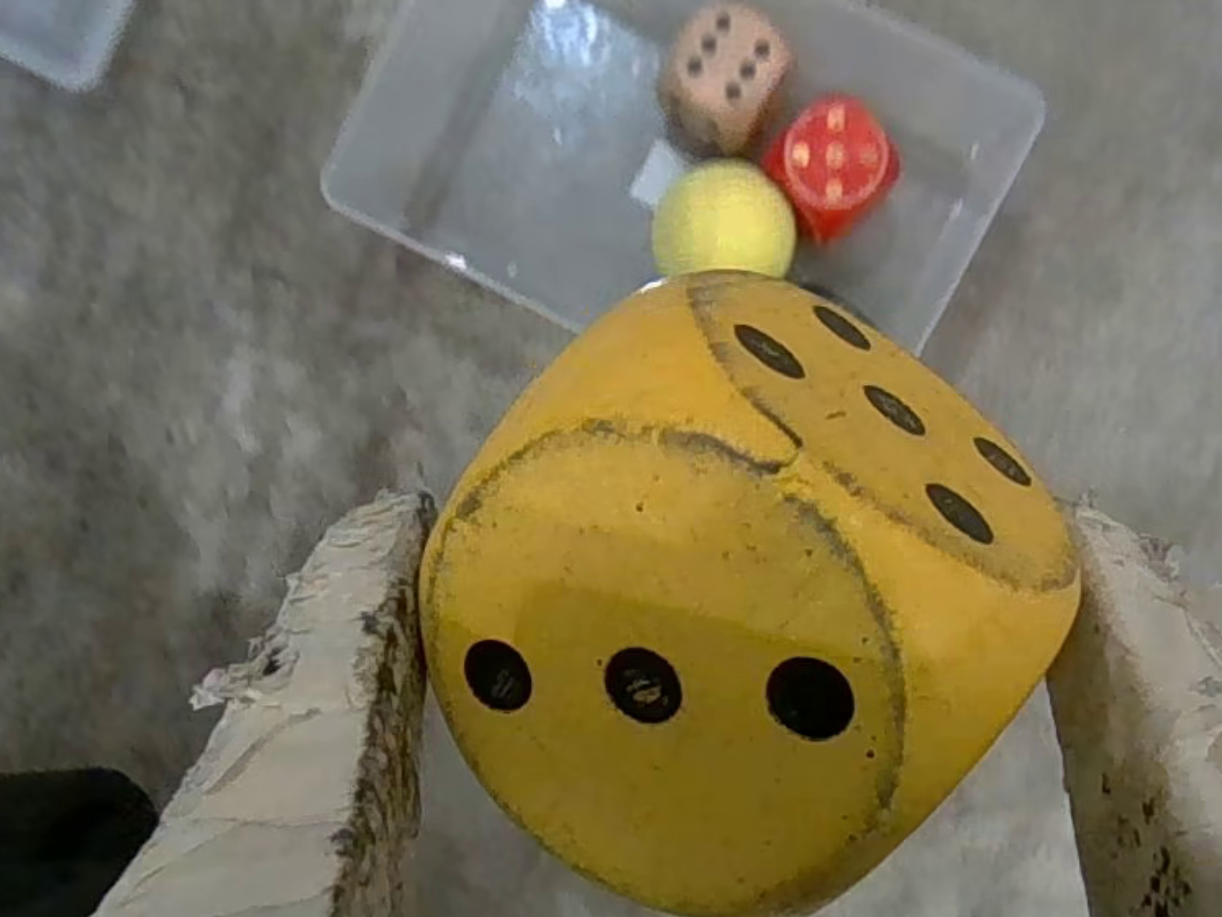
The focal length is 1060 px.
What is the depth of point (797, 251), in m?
0.497
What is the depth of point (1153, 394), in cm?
51.2
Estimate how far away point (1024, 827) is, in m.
0.535
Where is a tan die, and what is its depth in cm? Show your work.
Position in the image: (722, 74)
Edges: (667, 59), (776, 96)
Span in the image = √((776 − 667)² + (96 − 59)²) = 115 px
Physical span ≈ 5.1 cm
Distance = focal length × physical span ÷ span in the image = 1060 × 5.1 ÷ 115 = 47.0 cm
